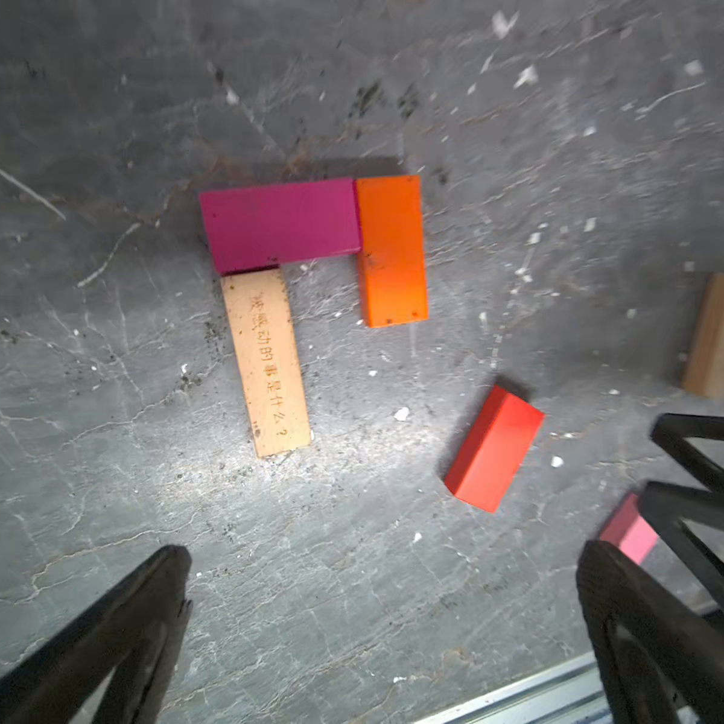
depth of the orange side brick seen at (393, 269) - 7.1 inches
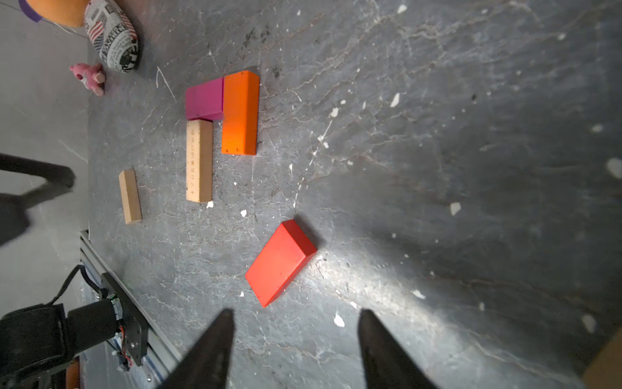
depth of the orange brick seen at (240, 96) - 6.8 inches
